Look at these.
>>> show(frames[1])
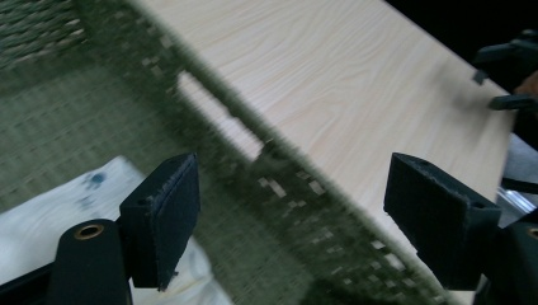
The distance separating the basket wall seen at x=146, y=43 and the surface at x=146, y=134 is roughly 88 mm.
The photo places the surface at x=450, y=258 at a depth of 69 mm.
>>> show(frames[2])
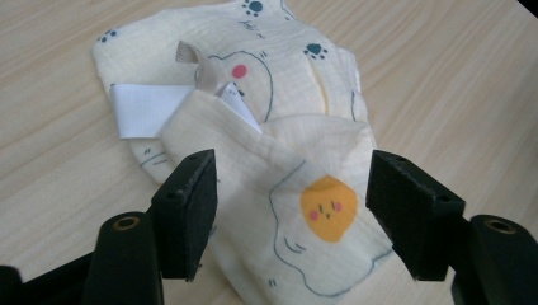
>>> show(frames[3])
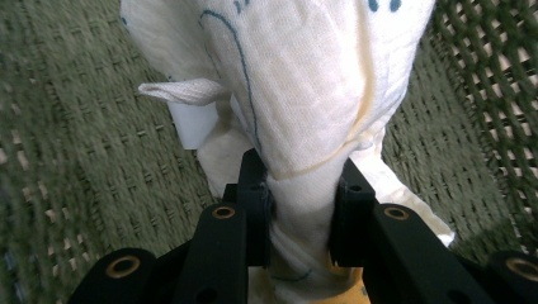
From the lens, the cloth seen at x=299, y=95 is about 73 mm away.
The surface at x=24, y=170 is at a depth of 140 mm.
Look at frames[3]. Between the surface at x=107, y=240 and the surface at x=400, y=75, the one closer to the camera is the surface at x=400, y=75.
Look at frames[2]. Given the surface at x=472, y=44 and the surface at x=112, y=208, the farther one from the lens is the surface at x=472, y=44.
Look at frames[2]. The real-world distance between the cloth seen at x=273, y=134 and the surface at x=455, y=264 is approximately 96 mm.
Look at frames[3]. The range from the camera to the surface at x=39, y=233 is 135 mm.
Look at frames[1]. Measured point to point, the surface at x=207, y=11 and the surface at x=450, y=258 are 410 mm apart.
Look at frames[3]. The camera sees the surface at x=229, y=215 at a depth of 72 mm.
